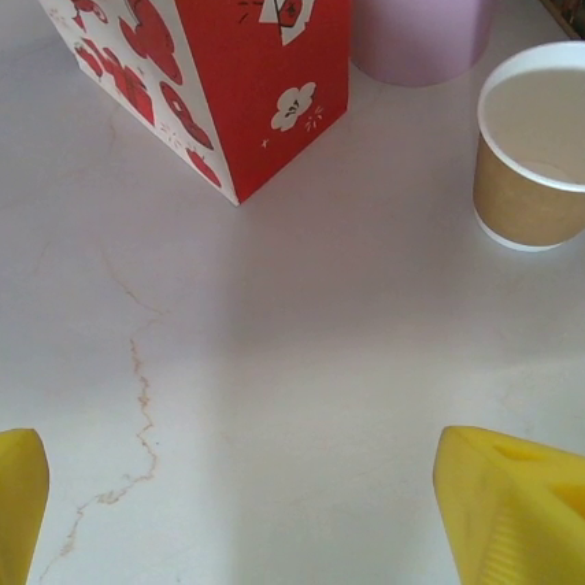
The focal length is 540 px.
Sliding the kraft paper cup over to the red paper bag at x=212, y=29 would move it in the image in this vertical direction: up.
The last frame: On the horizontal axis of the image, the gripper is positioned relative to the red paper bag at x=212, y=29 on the right.
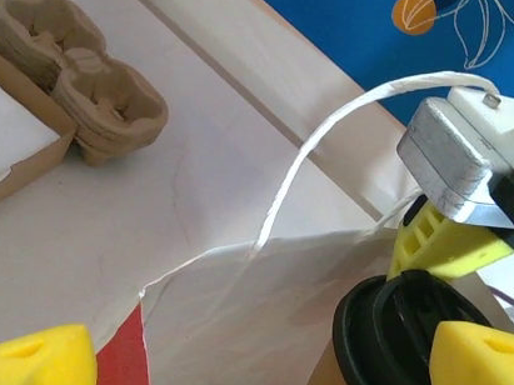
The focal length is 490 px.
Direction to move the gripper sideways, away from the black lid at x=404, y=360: left.
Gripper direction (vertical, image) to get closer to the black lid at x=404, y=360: down.
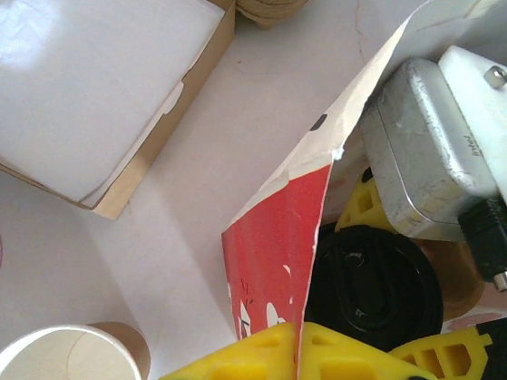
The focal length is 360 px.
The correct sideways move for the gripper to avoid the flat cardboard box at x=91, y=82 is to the right.
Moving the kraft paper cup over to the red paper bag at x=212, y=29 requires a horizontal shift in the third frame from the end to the left.
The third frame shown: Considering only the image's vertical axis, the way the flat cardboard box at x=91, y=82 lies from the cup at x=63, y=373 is up.
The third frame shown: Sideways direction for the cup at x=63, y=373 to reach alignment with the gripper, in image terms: right.
